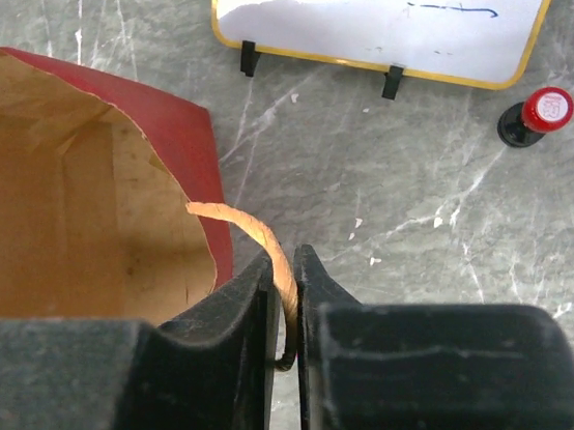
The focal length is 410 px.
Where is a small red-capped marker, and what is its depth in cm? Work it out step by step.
Location: (548, 110)
Endpoints: (525, 101), (545, 133)
Apparent span = √((545 − 525)² + (133 − 101)²) = 38 px
Physical span ≈ 3.1 cm
Distance = focal length × physical span / apparent span = 410 × 3.1 / 38 = 33.4 cm
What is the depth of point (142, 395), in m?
0.037
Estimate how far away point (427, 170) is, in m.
0.404
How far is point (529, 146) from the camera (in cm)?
38.9
